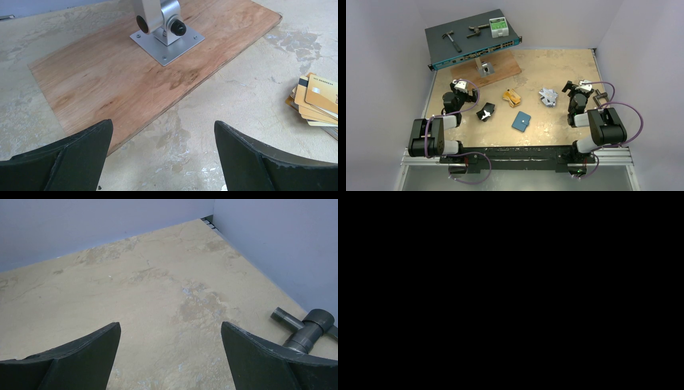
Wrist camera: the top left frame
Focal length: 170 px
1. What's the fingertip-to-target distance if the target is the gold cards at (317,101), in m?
about 0.217 m
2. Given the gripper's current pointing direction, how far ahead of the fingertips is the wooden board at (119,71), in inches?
about 5.3 in
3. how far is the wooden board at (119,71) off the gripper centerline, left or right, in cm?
7.6 cm left
